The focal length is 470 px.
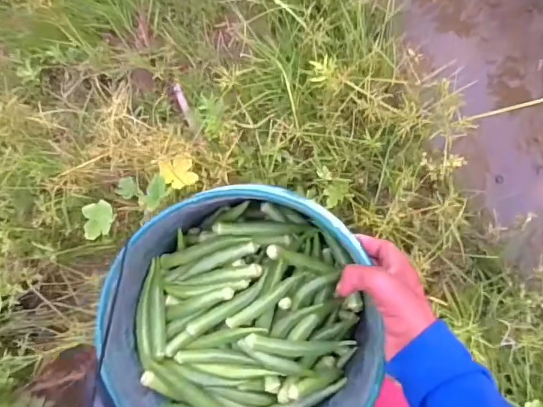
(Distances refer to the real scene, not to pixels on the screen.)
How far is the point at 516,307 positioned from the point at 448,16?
0.928m

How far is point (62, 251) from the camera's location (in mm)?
1281

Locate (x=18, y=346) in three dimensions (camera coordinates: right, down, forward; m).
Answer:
(-0.682, 0.387, 1.261)

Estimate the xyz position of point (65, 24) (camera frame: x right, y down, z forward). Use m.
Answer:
(-0.535, -0.464, 1.213)

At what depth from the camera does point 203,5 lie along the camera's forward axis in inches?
50.80

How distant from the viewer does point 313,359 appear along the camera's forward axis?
0.564 metres

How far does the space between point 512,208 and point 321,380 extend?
3.343 feet

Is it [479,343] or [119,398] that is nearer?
[119,398]

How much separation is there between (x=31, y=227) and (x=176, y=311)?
0.911m

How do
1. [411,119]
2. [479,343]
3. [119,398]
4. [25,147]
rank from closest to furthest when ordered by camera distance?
[119,398] < [479,343] < [411,119] < [25,147]

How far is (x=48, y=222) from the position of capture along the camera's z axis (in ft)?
3.969

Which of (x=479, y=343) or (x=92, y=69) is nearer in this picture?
(x=479, y=343)

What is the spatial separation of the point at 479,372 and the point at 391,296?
0.295 feet

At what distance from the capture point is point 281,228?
57.6 cm

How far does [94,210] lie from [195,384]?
0.589 m

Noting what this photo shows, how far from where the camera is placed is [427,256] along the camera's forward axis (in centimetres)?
94.8

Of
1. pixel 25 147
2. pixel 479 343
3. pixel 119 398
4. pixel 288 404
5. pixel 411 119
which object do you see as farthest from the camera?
pixel 25 147

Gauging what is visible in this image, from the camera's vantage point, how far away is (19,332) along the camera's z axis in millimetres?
1267

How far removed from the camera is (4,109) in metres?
1.092

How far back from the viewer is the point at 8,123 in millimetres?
1122

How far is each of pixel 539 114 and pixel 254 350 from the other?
41.88 inches

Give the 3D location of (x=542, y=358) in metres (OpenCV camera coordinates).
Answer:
(0.567, 0.323, 0.989)

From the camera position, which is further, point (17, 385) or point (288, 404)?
point (17, 385)
